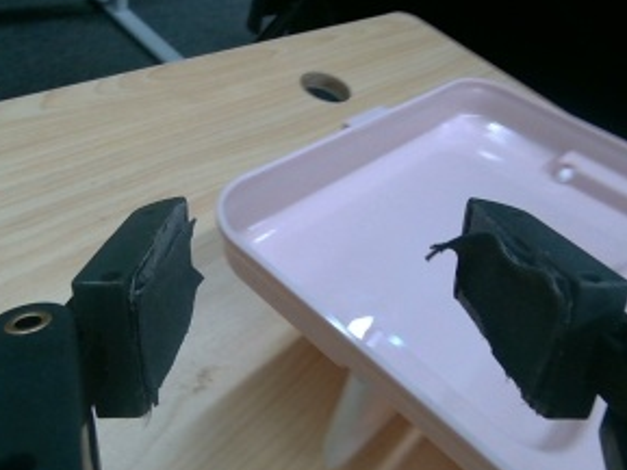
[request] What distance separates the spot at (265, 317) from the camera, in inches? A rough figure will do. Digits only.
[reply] 10
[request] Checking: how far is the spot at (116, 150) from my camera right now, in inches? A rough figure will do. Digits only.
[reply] 12
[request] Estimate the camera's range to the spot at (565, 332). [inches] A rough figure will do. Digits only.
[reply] 3
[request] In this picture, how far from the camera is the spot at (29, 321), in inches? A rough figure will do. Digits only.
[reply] 3
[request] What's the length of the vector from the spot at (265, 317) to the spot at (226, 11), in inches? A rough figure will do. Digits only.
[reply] 74
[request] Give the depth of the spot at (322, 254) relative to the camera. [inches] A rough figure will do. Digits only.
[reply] 8
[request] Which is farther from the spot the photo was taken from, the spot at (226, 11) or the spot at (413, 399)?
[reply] spot at (226, 11)
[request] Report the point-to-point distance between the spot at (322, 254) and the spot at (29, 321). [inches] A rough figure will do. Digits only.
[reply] 6
